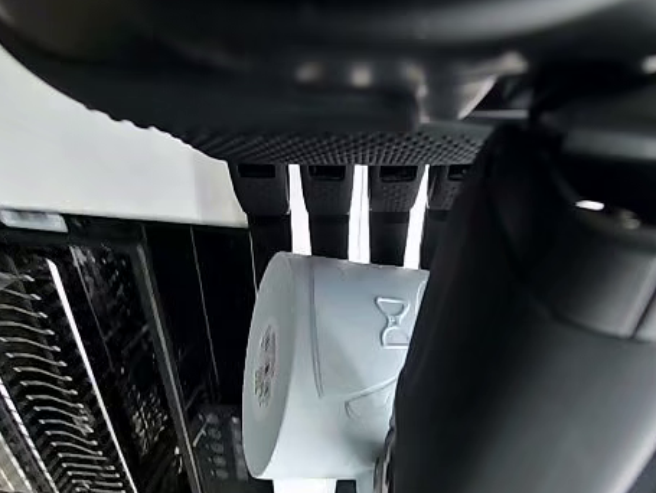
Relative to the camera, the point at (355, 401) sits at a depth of 97 millimeters.
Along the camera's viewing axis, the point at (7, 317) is 450 millimeters out.
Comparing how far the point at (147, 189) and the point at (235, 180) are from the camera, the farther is the point at (147, 189).
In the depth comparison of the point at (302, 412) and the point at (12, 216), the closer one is the point at (302, 412).
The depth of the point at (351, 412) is 96 millimeters.
